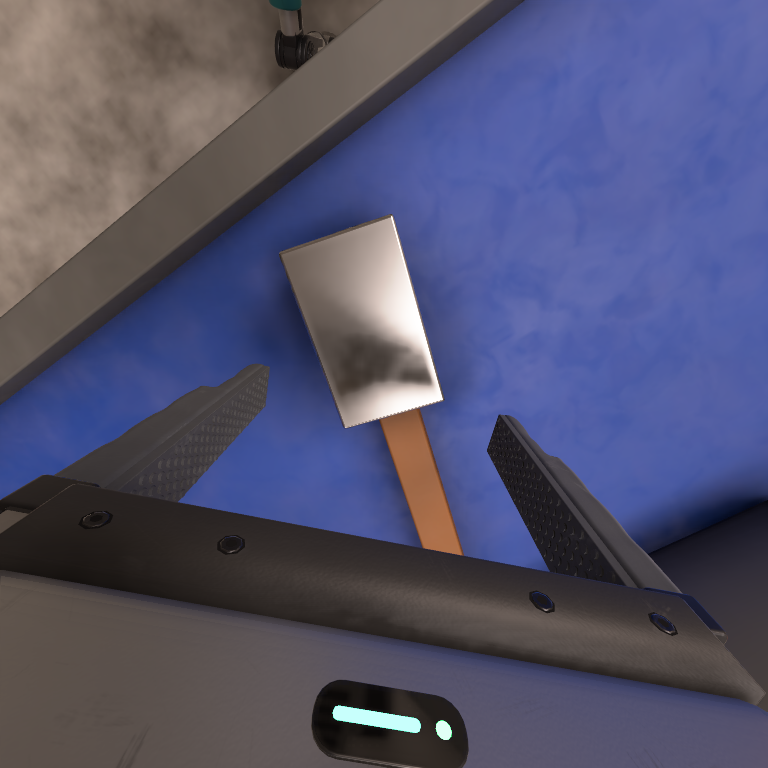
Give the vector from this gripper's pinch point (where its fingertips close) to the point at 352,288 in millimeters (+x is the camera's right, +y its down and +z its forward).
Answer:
(-15, -63, -23)

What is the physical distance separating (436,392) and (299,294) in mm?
88

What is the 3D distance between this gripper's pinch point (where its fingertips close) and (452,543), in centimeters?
12.2

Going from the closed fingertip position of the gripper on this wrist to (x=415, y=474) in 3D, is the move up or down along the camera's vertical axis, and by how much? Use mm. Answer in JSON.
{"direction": "down", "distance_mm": 45}

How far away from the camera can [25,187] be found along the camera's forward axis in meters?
1.032

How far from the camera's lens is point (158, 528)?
6.7 cm

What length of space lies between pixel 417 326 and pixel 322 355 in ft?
0.172

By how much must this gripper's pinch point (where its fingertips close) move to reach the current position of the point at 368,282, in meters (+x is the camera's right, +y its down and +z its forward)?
(-0.006, -0.065, -0.024)

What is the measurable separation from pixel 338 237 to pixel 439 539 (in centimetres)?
20.7

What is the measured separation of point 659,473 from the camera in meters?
0.280

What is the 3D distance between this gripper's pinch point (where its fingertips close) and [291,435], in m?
0.099

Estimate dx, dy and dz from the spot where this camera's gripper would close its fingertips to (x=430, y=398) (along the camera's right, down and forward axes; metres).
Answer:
(0.027, -0.007, -0.006)

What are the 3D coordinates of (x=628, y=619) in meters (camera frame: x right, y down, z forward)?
(0.046, 0.044, 0.070)

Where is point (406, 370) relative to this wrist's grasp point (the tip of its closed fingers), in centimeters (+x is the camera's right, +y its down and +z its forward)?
(1.3, -2.2, -1.0)

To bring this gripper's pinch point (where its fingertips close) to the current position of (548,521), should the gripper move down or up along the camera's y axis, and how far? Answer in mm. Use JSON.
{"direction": "down", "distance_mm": 36}

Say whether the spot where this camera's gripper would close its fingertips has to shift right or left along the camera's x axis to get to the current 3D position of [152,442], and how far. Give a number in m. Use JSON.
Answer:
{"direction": "left", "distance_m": 0.067}

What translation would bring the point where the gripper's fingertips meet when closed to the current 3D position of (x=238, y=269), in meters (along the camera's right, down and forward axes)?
(-0.094, -0.090, 0.033)

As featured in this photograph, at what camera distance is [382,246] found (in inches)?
7.05

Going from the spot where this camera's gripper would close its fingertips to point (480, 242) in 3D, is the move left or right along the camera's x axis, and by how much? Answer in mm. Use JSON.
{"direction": "right", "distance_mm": 63}

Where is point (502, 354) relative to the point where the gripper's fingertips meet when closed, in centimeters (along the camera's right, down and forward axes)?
(8.3, -3.5, 4.7)
